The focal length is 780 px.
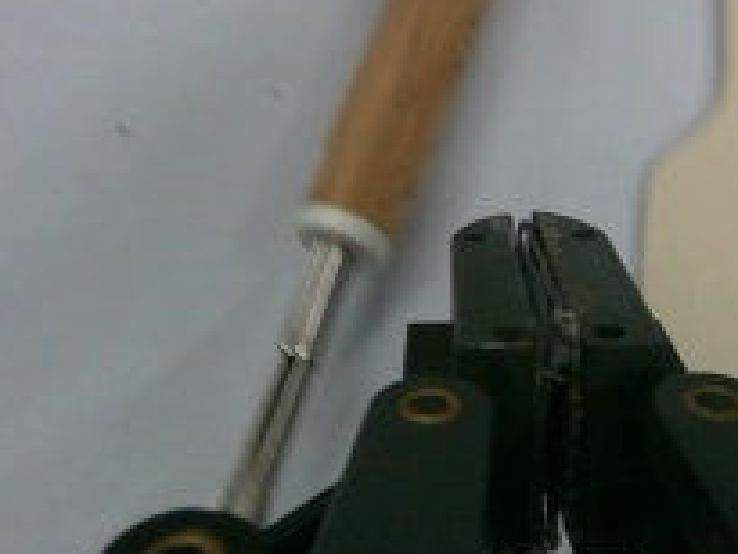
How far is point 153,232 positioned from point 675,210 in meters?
0.103

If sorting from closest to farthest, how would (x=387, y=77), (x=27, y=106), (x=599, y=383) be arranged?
(x=599, y=383) → (x=387, y=77) → (x=27, y=106)

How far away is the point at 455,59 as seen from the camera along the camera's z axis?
15.6 centimetres

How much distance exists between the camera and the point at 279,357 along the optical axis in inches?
5.84

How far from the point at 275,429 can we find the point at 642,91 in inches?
3.86

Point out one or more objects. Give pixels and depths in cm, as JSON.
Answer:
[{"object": "thin metal shaft", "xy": [286, 386], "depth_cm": 14.6}]

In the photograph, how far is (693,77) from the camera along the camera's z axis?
6.03 inches

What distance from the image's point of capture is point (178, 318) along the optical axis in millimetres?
154

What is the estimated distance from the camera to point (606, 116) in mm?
153

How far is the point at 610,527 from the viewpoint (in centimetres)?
7.7

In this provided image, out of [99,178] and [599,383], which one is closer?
[599,383]

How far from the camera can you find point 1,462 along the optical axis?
5.92 inches

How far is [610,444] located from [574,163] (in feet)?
0.286

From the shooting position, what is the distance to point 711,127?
149 millimetres

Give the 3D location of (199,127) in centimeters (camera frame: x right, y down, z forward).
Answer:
(-3.5, -3.1, 16.6)

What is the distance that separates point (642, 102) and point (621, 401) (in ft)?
0.319

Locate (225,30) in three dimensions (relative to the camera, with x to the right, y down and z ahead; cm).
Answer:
(-3.1, -5.4, 17.2)
